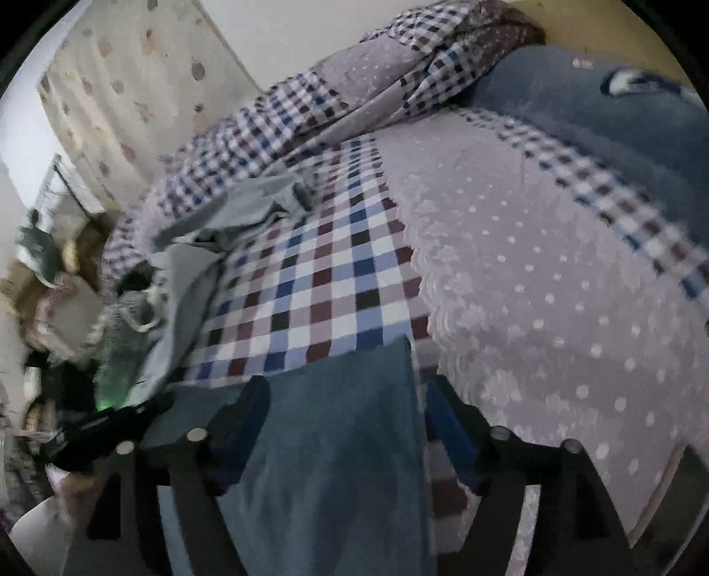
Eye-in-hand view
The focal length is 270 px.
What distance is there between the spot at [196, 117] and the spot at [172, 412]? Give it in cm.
About 128.4 cm.
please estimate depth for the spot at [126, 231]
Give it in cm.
It's roughly 78.8 cm from the lens.
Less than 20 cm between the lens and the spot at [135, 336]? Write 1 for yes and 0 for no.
0
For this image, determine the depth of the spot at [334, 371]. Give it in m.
Estimated at 0.177 m.
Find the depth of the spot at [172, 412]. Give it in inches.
Depth: 9.2 in.
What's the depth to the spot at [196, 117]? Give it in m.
Somewhere near 0.877 m.
